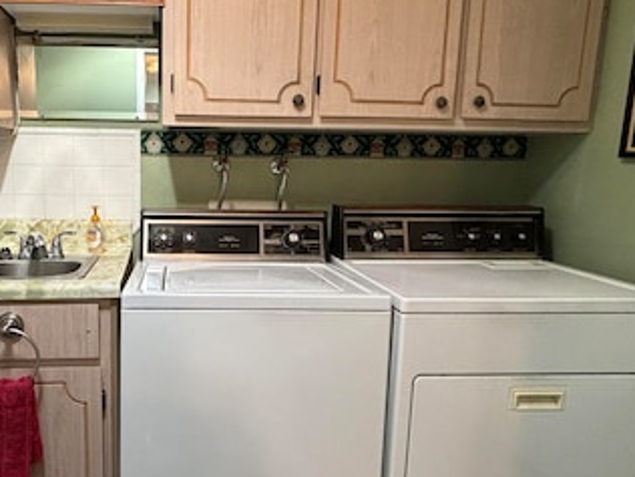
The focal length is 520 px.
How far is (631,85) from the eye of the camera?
1.92 m

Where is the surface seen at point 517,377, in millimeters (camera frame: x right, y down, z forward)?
(504, 374, 1549)

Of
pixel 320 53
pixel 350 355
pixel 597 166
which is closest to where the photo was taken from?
pixel 350 355

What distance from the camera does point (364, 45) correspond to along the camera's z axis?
179 cm

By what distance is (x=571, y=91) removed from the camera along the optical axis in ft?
6.63

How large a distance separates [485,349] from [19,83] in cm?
179

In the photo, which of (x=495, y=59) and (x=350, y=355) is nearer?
(x=350, y=355)

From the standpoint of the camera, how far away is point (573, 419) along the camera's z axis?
1.61 meters

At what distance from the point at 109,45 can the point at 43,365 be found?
1.21m

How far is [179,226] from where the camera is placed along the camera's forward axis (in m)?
1.82

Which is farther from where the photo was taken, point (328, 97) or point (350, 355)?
point (328, 97)

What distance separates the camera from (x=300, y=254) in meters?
1.96

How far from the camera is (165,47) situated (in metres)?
1.59

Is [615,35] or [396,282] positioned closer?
[396,282]

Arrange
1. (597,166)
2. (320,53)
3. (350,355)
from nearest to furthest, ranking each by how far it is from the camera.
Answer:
1. (350,355)
2. (320,53)
3. (597,166)

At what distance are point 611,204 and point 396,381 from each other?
3.43 ft

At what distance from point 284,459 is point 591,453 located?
0.86 metres

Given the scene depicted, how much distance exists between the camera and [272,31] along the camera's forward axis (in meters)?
1.69

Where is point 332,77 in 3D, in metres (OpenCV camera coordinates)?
(0.03, -0.53, 1.77)

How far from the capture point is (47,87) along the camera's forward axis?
180cm

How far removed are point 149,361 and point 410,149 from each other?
143cm

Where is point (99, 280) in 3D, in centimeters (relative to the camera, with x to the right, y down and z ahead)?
(-64, 12, 139)

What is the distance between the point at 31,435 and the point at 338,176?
1481 mm
